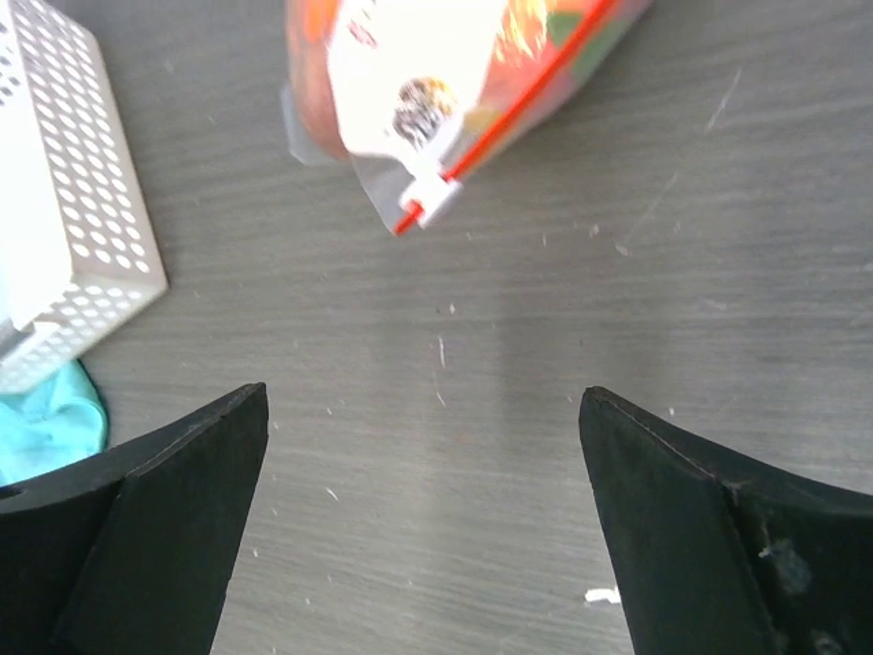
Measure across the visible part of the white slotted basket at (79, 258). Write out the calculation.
Real span ≈ 28.0 cm
Edge pixels: (83, 29), (83, 351)
Apparent span = 351 - 29 = 322 px
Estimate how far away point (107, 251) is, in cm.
36.5
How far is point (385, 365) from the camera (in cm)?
32.1
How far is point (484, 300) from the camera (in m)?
0.296
